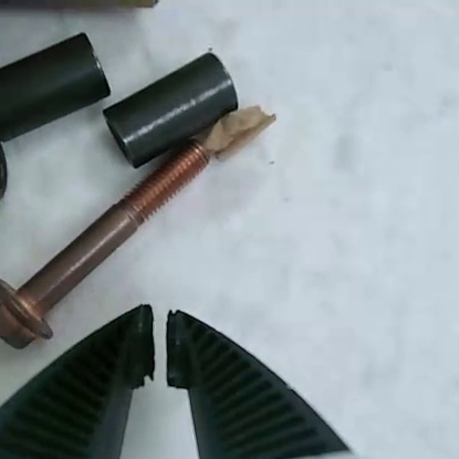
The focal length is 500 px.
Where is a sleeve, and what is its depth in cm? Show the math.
Position in the image: (170, 108)
Edge pixels: (116, 141), (230, 77)
Span in pixels = sqrt((230 - 116)^2 + (141 - 77)^2) = 131 px
Real span: about 3.6 cm
Distance from the camera = focal length * real span / span in pixels = 500 * 3.6 / 131 = 13.7 cm
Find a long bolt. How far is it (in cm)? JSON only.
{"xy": [100, 237], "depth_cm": 13.7}
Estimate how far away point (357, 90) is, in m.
0.156
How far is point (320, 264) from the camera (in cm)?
15.0
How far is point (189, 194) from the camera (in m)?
0.151
